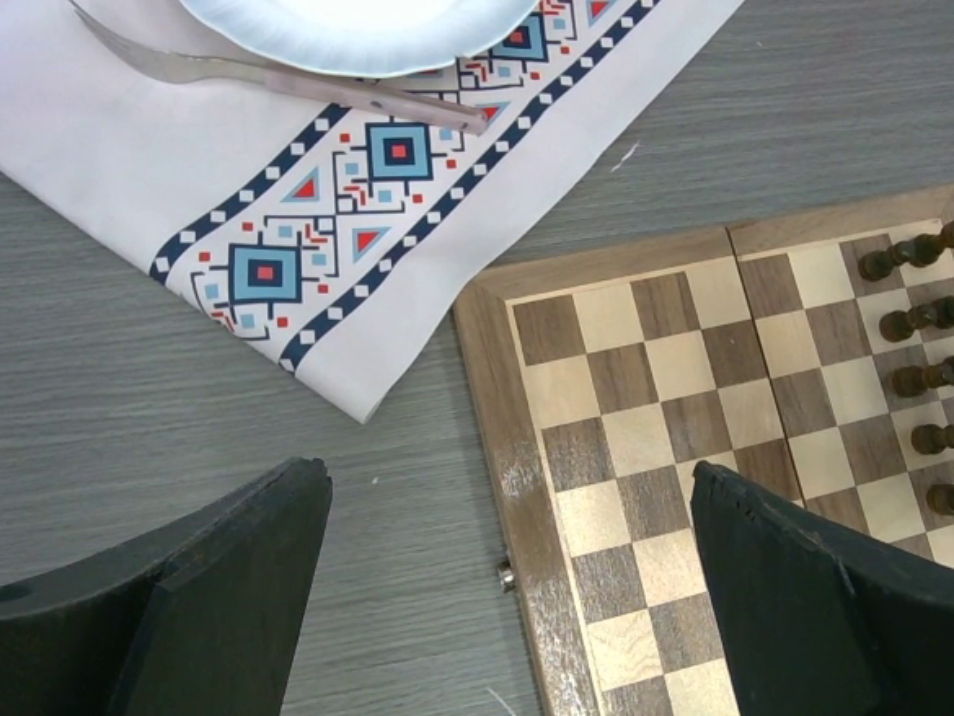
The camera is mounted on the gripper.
**Question:** Based on this wrist cam shot, is the board located at (726, 346) left of where the TCP is now? Yes or no?
**Answer:** No.

**Question:** find the forward offset of the dark pawn located at (933, 439) from the fingertips along the approach axis
**Answer:** 9.8 cm.

**Question:** Where does the dark pawn located at (933, 439) sit, left or right, with respect to the gripper?
**Answer:** Right.

